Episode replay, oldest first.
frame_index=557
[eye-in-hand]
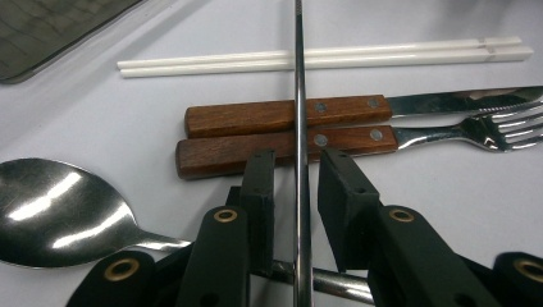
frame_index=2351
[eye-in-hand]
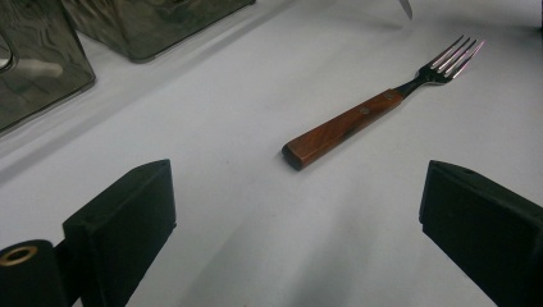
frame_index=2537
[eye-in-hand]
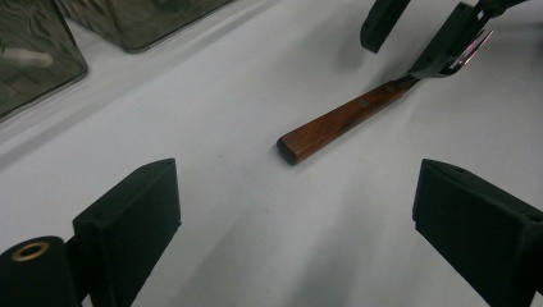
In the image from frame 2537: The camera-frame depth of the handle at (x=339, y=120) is 16.5 cm.
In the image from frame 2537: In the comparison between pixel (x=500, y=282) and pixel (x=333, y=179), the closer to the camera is pixel (x=500, y=282).
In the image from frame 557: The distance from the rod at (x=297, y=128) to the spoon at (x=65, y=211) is 9.3 cm.
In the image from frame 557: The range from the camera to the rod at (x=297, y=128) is 12.3 cm.
